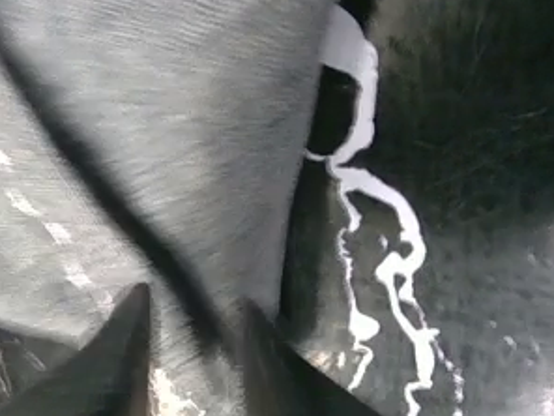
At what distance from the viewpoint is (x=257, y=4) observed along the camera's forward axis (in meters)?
0.138

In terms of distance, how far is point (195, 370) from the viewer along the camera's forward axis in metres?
0.197

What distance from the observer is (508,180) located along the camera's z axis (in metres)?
0.149

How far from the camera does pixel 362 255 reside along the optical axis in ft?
0.555

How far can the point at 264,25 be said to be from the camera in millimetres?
139

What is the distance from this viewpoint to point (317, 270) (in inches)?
6.90

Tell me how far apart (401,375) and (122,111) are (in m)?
0.091

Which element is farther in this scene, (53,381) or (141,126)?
(141,126)

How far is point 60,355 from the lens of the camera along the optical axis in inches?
9.01

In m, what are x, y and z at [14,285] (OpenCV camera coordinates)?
(-0.073, 0.022, 0.196)

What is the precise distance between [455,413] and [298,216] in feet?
0.201

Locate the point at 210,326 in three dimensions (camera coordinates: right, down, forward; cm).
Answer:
(-1.7, 3.0, 18.2)

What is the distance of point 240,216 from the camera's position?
6.36 inches

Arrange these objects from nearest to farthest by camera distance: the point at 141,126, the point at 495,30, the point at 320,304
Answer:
1. the point at 495,30
2. the point at 141,126
3. the point at 320,304

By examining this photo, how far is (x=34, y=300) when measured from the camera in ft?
0.647

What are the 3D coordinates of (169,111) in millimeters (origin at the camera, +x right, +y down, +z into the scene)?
(-23, -20, 153)

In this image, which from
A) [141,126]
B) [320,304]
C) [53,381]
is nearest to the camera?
[53,381]

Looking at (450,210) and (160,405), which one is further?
(160,405)

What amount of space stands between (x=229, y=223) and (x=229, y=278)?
0.051ft

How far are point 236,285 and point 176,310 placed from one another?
0.019m

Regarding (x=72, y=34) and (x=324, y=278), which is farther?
(x=324, y=278)

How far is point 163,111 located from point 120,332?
0.054 meters

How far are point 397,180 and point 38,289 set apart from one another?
0.101m
